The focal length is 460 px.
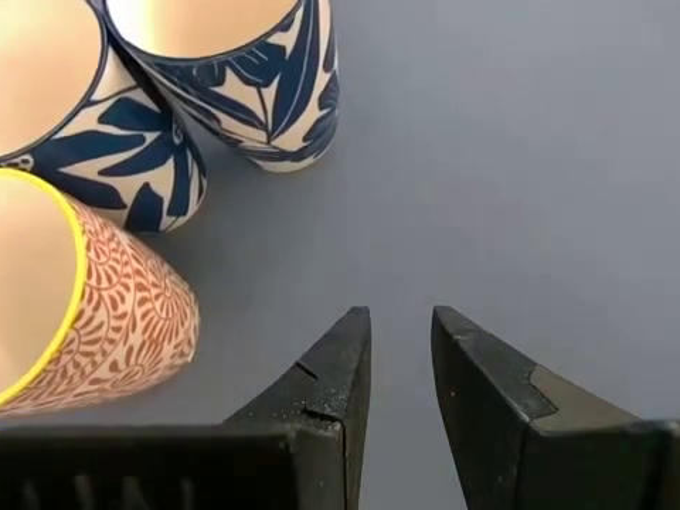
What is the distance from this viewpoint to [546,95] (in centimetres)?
27.1

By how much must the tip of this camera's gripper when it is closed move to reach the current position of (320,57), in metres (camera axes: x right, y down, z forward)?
(-0.027, -0.106, 0.095)

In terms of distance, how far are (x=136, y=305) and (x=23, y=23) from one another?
134 millimetres

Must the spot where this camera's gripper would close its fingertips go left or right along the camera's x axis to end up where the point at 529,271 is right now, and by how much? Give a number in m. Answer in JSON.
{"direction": "right", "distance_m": 0.085}

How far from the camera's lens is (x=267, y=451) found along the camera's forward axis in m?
0.03

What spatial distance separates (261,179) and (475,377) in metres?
0.24

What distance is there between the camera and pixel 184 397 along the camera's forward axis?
25.9 centimetres

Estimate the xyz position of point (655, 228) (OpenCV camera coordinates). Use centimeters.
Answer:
(17.2, -1.4, 23.7)

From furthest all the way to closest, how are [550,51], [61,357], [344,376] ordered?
[550,51], [61,357], [344,376]

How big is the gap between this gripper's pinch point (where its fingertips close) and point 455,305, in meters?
0.15

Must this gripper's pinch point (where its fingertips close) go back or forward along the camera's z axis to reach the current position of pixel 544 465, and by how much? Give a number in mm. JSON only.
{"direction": "back", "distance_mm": 57}

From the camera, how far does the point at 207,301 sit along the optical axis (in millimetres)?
274

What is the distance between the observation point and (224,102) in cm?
19.4

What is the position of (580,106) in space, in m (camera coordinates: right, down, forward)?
(0.145, -0.089, 0.265)

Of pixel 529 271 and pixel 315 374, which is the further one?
pixel 529 271

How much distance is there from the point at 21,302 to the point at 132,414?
0.08 metres

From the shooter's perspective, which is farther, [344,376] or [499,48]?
[499,48]

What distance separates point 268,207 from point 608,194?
0.20 metres

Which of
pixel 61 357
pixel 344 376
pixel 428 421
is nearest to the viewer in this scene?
pixel 344 376

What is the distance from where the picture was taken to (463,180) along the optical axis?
26.5 cm

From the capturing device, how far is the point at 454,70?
11.32 inches

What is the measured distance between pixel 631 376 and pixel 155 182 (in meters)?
0.26

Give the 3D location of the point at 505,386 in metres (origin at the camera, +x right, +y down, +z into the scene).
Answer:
(0.024, 0.019, 0.065)

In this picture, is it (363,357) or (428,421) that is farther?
(428,421)

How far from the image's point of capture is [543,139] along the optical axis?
0.864 feet

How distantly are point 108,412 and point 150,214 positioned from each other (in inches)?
4.55

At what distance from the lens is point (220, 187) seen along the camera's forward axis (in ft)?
0.96
